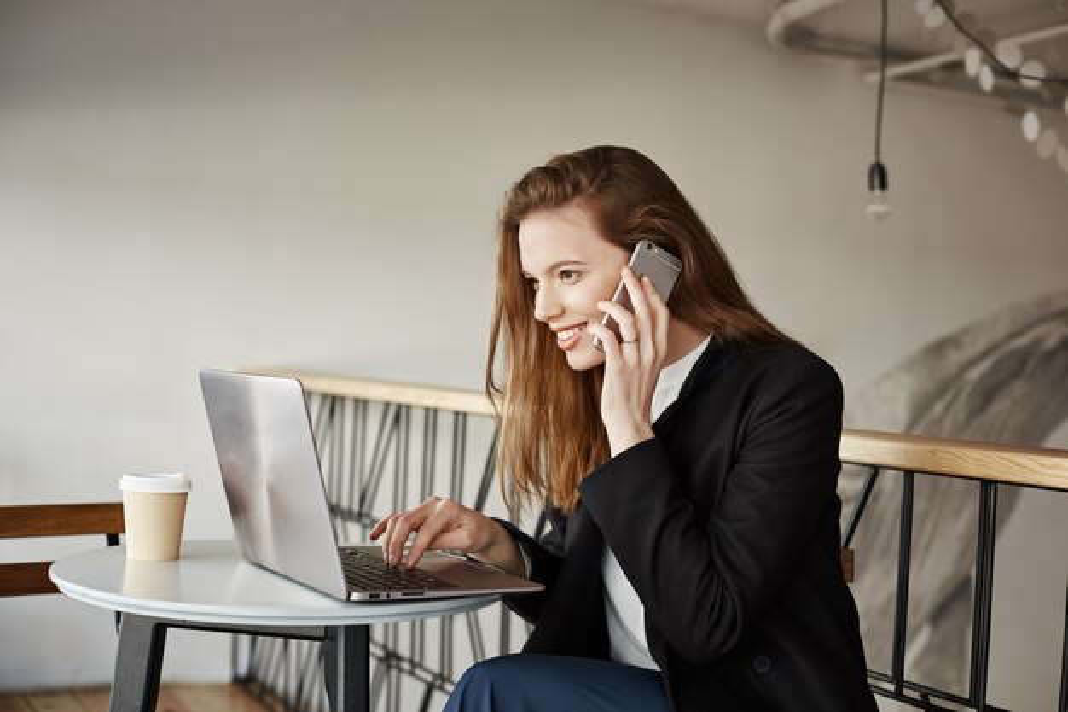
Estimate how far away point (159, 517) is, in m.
1.604
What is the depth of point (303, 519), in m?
1.460
